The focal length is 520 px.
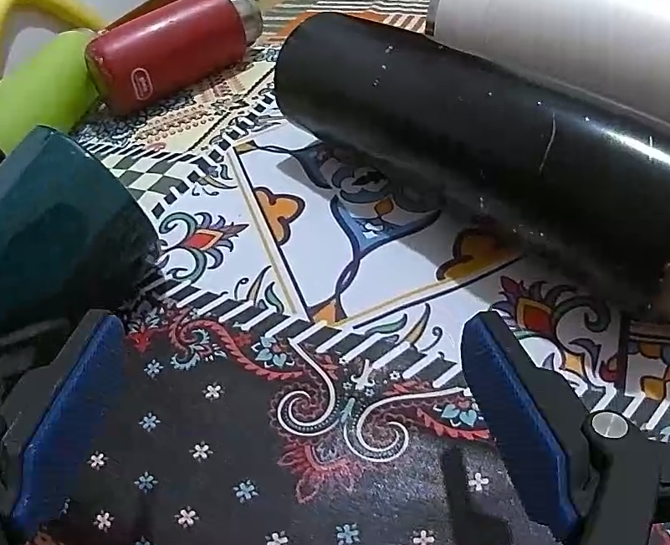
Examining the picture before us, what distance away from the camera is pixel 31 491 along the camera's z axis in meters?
0.06

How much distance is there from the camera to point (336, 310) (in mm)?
181

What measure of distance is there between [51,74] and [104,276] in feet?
0.66

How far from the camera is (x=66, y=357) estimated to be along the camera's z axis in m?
0.09

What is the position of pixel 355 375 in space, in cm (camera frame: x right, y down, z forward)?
(0.7, 3.3, 16.2)

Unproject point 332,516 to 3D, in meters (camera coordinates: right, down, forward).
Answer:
(0.001, 0.067, 0.131)

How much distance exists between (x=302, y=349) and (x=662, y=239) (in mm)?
116

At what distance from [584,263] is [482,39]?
107 millimetres

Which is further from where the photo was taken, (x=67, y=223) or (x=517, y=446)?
(x=67, y=223)

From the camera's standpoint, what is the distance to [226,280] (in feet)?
0.66

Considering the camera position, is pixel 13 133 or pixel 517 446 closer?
pixel 517 446

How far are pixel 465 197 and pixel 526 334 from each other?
0.169ft

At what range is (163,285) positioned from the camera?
202 mm

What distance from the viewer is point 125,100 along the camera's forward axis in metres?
0.30

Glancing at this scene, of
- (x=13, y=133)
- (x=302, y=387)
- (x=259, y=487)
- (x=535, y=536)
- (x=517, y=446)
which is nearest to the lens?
(x=517, y=446)

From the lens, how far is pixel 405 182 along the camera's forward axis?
0.22 meters

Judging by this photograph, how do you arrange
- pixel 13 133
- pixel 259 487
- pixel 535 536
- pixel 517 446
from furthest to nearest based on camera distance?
1. pixel 13 133
2. pixel 259 487
3. pixel 535 536
4. pixel 517 446

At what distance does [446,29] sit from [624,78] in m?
0.08

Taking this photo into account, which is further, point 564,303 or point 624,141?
point 564,303

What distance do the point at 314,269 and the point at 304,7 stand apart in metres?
0.87

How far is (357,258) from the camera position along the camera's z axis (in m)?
0.20

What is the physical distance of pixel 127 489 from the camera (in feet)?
0.46

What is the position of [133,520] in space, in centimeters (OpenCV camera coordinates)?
(-5.7, 7.6, 13.4)
